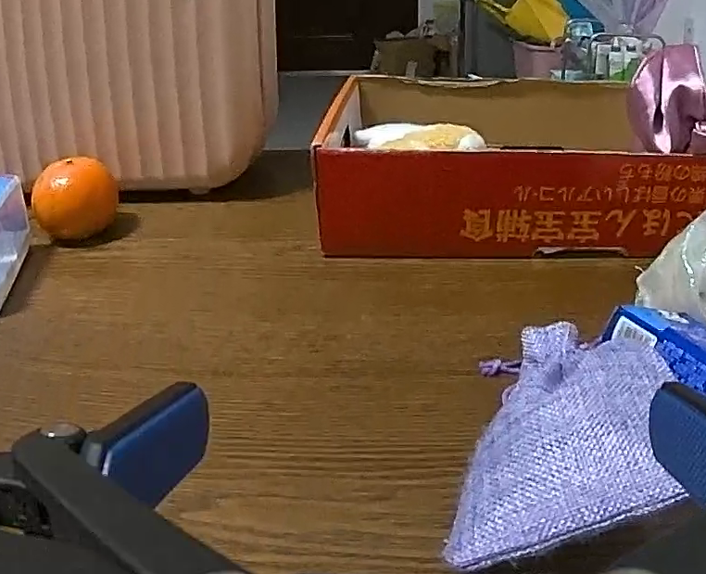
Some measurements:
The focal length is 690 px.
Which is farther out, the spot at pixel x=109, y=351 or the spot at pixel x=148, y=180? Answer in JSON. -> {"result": "spot at pixel x=148, y=180"}
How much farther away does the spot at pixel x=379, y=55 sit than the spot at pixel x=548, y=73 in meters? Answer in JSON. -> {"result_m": 1.627}
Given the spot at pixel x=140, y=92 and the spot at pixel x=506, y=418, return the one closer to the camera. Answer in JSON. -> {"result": "spot at pixel x=506, y=418"}
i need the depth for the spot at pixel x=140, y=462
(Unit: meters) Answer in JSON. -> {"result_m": 0.115}
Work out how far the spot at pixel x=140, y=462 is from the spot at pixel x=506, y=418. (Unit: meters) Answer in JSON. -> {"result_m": 0.147}
